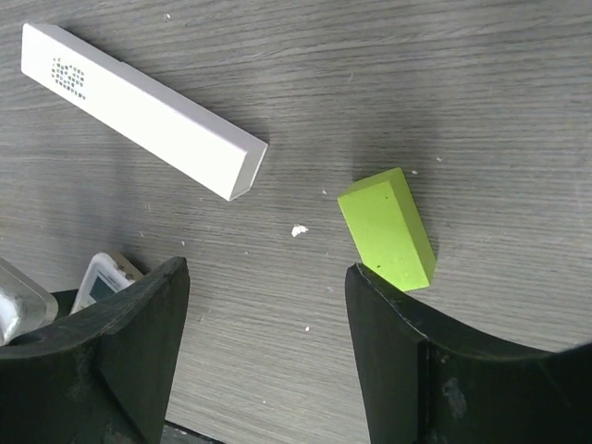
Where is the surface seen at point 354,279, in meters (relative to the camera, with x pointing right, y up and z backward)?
(0.019, -0.019, -0.131)

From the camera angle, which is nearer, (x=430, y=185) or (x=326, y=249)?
(x=430, y=185)

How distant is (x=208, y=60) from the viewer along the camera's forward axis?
8.03 inches

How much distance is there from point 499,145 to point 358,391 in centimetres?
15.9

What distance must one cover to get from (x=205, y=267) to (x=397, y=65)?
163 millimetres

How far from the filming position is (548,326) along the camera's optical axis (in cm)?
18.6

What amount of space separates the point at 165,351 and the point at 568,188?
0.534ft

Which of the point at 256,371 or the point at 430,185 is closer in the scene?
the point at 430,185

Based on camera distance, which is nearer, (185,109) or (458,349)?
(458,349)

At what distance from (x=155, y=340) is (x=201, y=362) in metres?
0.20

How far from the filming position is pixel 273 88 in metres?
0.20

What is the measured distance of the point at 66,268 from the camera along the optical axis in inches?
12.46

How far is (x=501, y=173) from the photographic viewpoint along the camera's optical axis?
171 mm

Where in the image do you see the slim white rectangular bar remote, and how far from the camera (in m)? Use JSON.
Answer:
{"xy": [143, 109], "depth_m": 0.199}

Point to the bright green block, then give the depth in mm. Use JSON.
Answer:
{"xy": [387, 228], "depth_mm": 172}

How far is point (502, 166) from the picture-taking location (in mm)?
170

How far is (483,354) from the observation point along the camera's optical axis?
6.2 cm

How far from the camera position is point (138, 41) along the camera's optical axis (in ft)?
0.71

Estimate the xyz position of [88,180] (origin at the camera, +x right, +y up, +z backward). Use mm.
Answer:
(-145, 29, -270)
